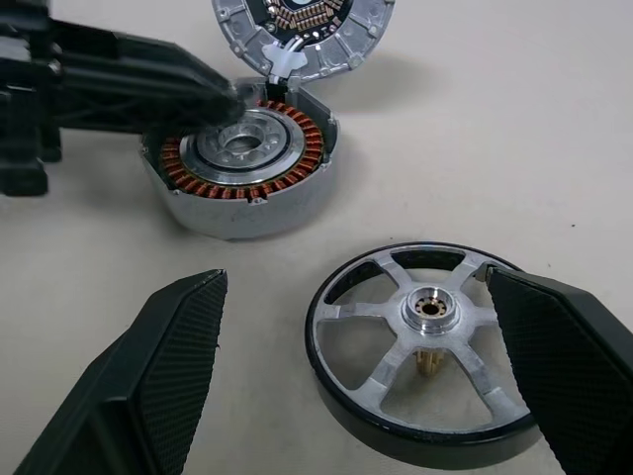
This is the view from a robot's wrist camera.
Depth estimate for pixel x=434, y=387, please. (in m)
around 0.139 metres
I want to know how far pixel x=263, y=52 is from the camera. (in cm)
around 20.6 centimetres
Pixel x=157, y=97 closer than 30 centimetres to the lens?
yes
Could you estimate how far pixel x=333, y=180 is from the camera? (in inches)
around 7.4 inches
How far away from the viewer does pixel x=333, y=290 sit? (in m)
around 0.150 metres
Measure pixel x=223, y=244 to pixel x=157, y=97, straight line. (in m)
around 0.068 metres
